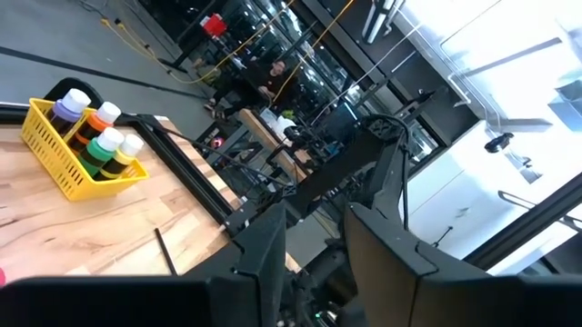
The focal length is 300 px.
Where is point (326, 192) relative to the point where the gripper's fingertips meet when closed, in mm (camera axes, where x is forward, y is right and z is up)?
(509, 59, -35)

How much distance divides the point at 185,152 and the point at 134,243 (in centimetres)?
37.3

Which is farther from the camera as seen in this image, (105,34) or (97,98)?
(105,34)

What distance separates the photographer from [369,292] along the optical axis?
83mm

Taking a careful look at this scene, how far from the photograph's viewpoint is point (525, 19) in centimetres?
280.6

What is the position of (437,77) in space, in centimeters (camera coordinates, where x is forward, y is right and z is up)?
(419.0, 207.6, 127.1)

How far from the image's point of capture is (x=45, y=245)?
334mm

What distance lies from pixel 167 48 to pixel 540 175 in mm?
5923

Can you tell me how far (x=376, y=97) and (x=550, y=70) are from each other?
1.888 meters

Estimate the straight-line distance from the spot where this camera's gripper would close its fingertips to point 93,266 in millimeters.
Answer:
376

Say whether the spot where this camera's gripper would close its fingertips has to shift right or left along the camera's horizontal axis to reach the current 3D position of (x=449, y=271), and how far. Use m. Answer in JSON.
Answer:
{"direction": "right", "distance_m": 0.021}

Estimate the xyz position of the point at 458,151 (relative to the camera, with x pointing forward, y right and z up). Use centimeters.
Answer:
(434.2, 246.1, 22.4)

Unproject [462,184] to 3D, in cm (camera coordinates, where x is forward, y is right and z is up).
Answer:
(436.0, 252.7, -27.6)

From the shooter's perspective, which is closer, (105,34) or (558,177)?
(105,34)

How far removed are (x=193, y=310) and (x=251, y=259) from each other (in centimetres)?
2.9

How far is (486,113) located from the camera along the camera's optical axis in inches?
158.01

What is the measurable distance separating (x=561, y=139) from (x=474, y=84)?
120.5 cm

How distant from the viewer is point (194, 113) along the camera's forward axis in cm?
382.7

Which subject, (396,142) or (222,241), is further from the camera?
(222,241)

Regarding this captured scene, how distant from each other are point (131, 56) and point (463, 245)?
204.35 inches

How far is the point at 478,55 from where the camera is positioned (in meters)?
3.603

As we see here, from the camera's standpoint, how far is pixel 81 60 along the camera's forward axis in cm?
248.8

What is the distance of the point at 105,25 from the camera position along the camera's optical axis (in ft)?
11.391

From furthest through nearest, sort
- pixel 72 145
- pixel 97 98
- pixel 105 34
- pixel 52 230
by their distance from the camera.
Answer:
pixel 105 34
pixel 97 98
pixel 72 145
pixel 52 230

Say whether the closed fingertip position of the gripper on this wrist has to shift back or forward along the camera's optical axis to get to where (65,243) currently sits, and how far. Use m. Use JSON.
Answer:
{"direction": "forward", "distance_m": 0.244}

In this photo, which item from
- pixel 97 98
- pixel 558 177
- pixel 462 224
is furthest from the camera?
pixel 462 224

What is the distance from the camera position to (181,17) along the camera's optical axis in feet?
16.113
